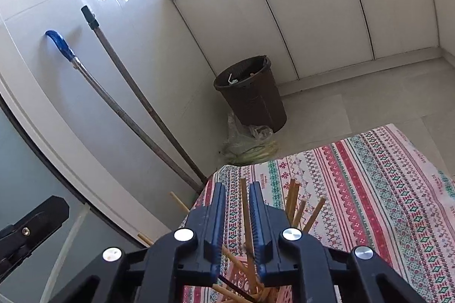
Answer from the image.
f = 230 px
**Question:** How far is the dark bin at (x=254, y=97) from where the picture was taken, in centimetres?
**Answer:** 91.2

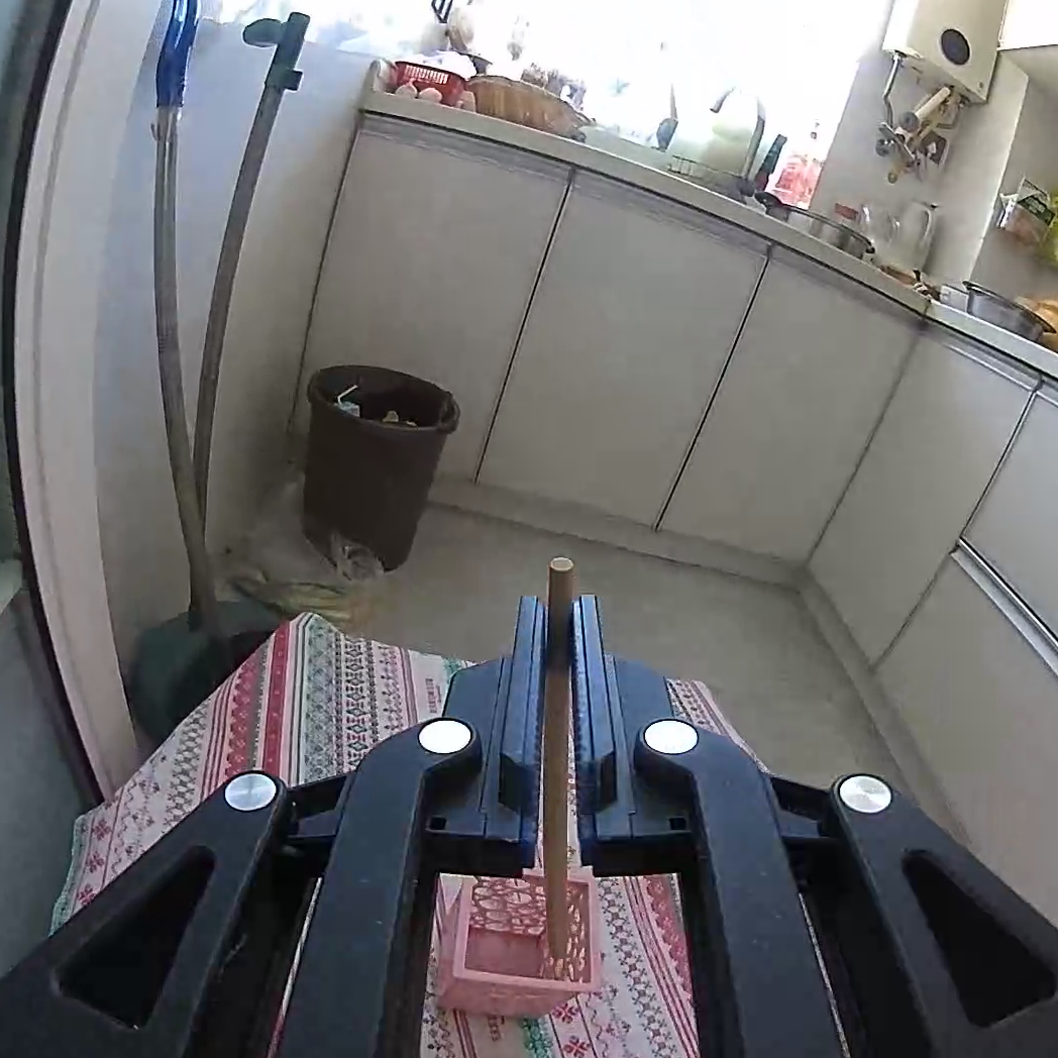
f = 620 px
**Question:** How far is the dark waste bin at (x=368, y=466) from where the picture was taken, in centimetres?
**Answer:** 93.1

